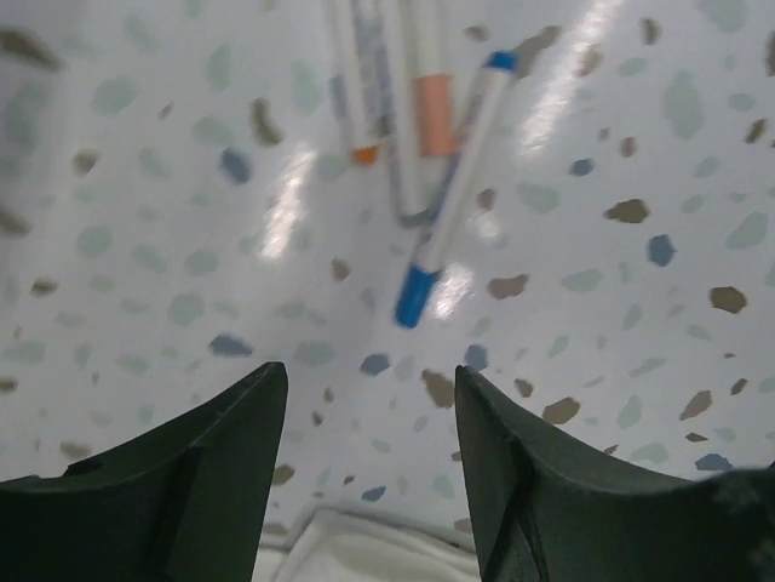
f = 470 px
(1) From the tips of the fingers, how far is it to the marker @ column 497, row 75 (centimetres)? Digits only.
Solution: 12.5
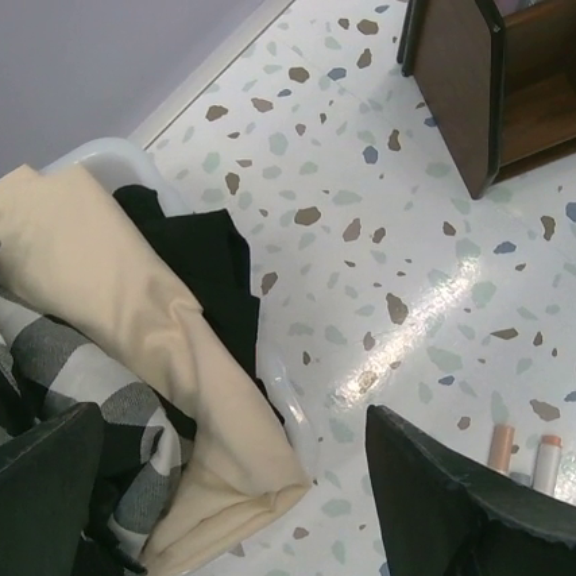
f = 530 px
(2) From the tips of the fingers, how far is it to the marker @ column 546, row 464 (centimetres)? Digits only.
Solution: 29.4
